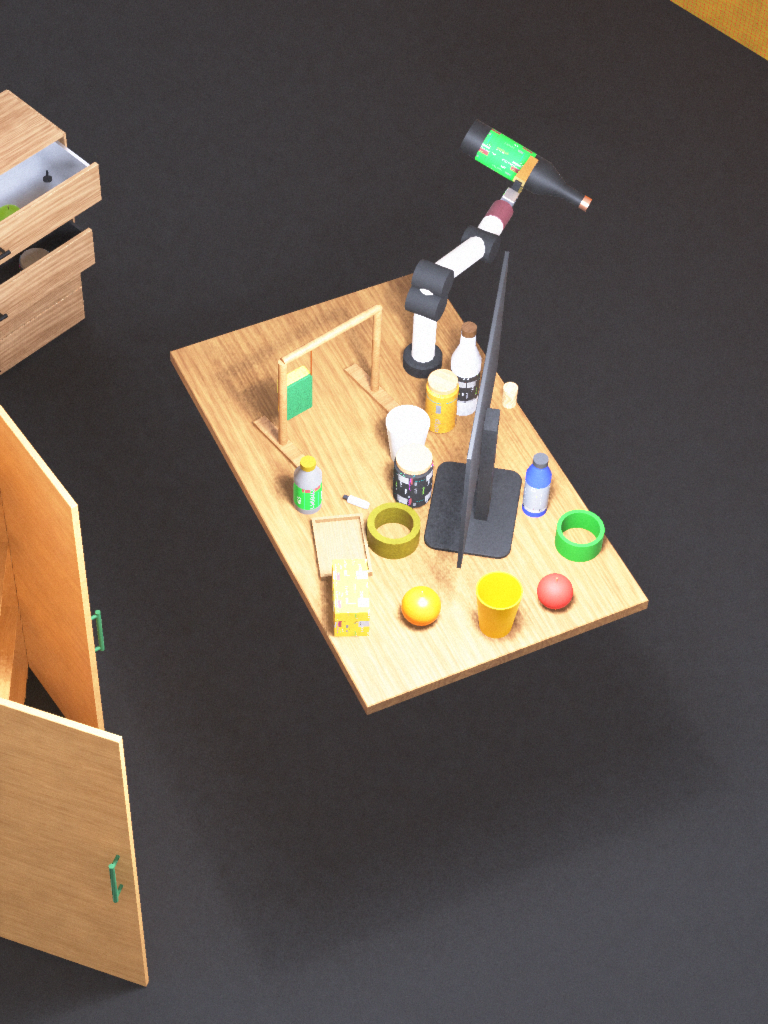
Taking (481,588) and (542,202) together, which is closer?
(481,588)

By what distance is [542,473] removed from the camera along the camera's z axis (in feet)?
14.49

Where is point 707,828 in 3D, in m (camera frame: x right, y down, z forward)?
(0.719, 0.704, 5.120)

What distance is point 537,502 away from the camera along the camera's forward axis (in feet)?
14.67

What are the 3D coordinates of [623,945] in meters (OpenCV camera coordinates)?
(0.513, 0.929, 4.935)

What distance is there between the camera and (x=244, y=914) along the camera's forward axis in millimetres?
4953

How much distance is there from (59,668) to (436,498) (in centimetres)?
106.2

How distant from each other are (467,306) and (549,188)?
1182 millimetres

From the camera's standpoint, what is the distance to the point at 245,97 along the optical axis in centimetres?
656.1

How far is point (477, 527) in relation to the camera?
4.48 meters

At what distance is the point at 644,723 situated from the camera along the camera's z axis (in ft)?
17.34

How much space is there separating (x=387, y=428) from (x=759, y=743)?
1.33 meters

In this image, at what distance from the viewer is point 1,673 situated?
5.02m

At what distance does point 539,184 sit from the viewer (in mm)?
4909

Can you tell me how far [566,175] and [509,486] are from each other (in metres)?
2.07

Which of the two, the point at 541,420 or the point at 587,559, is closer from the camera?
the point at 587,559

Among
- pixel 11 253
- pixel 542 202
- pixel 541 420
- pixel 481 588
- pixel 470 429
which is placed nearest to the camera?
pixel 481 588
